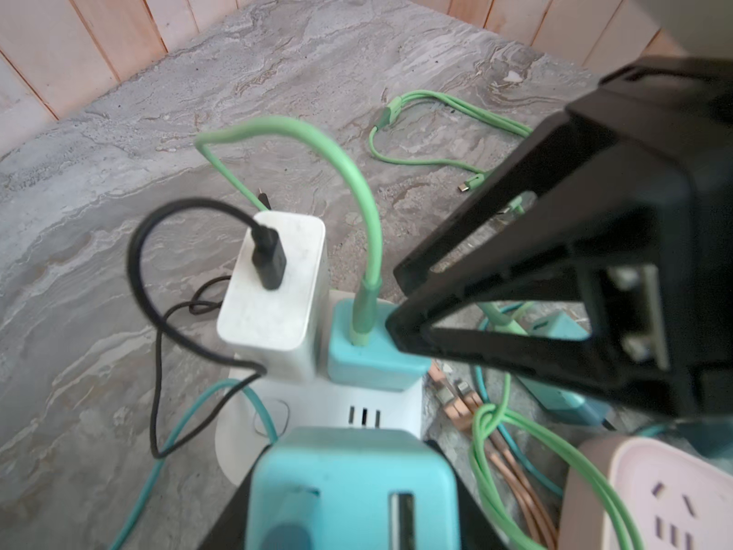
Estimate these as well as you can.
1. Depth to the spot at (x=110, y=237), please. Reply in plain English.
The spot at (x=110, y=237) lies at roughly 21 centimetres from the camera.
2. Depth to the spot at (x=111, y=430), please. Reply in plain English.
The spot at (x=111, y=430) lies at roughly 16 centimetres from the camera.
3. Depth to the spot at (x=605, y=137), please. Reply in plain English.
The spot at (x=605, y=137) lies at roughly 9 centimetres from the camera.
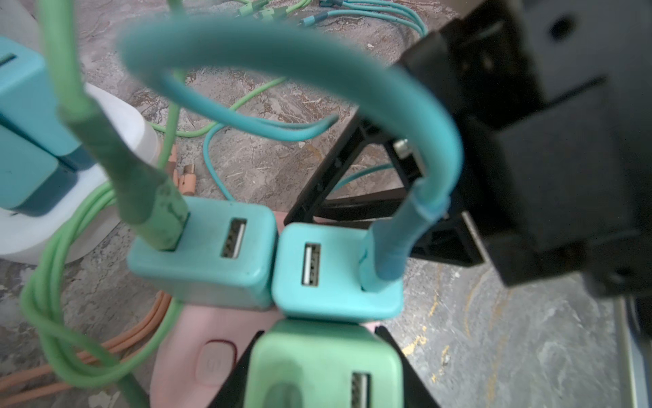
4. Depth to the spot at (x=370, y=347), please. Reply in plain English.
The spot at (x=370, y=347) lies at roughly 6 centimetres from the camera.
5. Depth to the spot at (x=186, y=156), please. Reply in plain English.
The spot at (x=186, y=156) lies at roughly 17 centimetres from the camera.
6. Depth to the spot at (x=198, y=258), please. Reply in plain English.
The spot at (x=198, y=258) lies at roughly 7 centimetres from the camera.
